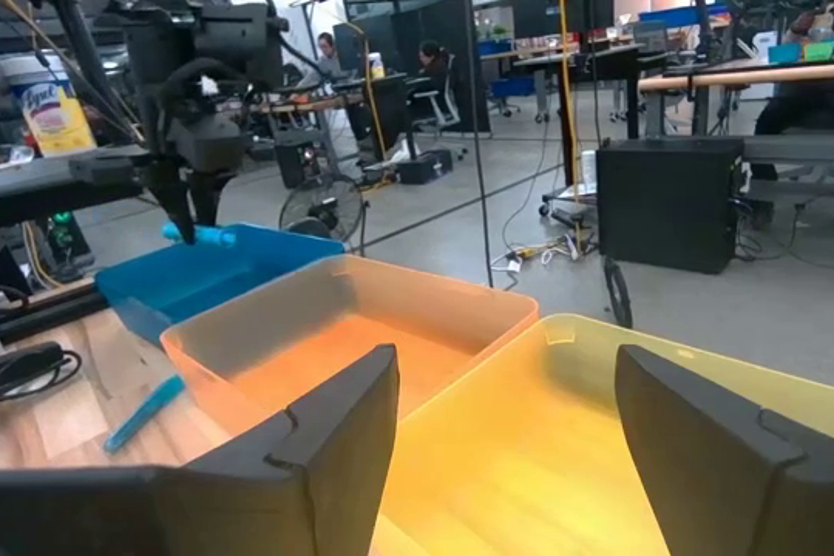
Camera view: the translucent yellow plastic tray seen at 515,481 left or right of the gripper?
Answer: right
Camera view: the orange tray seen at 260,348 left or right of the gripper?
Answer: left
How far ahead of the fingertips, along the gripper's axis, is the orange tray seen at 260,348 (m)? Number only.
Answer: 0.32
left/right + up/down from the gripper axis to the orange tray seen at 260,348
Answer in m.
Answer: left 0.20; down 0.17
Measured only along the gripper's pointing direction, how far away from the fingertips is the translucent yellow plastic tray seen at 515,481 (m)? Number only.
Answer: 0.14
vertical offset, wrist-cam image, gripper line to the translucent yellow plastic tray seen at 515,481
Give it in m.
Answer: down 0.16
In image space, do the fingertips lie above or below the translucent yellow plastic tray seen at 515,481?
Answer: above
